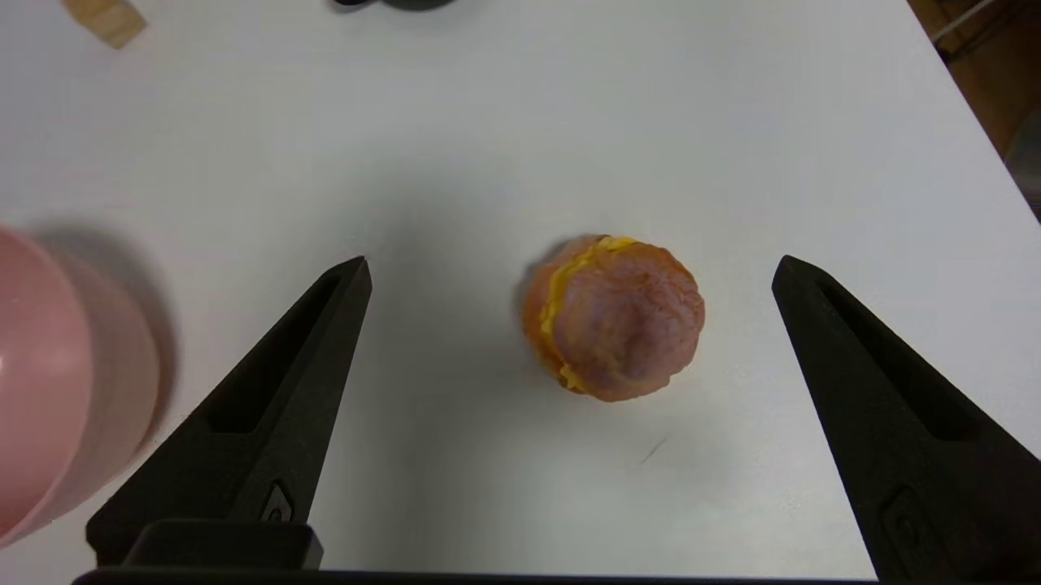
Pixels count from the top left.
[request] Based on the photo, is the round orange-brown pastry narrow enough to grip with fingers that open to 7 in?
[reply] yes
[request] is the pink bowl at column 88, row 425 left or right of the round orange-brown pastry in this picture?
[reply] left
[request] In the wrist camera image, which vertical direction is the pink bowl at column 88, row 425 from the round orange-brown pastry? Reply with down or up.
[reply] down
